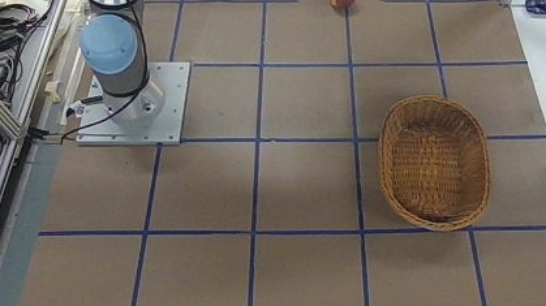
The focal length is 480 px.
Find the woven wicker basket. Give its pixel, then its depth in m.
(435, 163), 1.124 m
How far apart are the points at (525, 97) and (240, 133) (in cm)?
73.8
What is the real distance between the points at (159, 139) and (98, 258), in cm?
31.1
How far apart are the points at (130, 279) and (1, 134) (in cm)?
131.3
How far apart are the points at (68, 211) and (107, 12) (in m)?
0.46
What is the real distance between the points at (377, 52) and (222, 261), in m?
0.70
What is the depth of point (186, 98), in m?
1.24
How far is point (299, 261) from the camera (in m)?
1.03
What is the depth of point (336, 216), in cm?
108.3
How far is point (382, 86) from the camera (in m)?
1.26
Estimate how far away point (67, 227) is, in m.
1.07
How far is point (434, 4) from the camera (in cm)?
140.8
